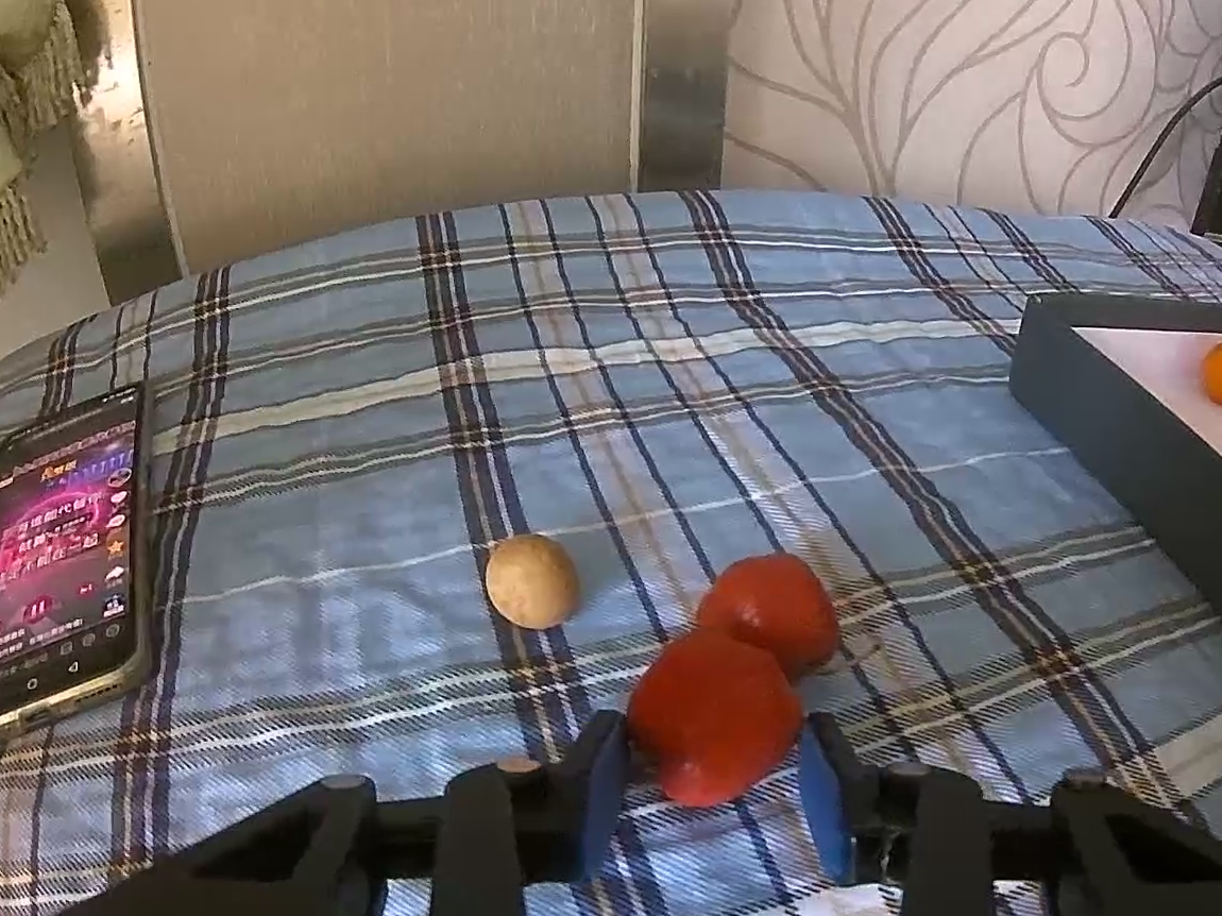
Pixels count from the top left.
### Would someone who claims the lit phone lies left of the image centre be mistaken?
No.

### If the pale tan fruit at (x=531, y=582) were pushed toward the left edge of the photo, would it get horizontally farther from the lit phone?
No.

